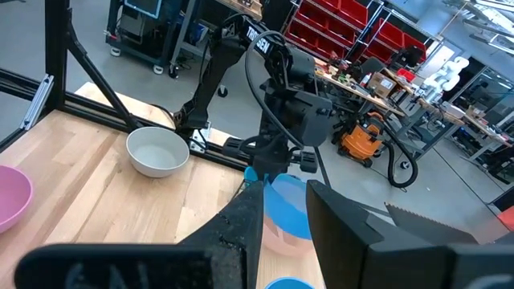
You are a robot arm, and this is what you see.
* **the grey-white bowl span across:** 6.4 in
